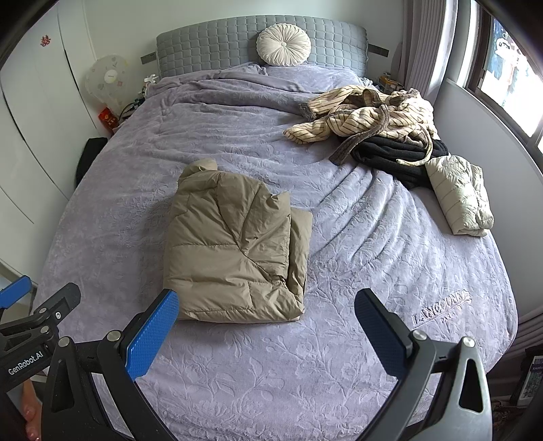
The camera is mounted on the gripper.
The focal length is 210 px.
Q1. Determine whether the tan puffer jacket seen at (238, 244) is wider than 60cm.
A1. No

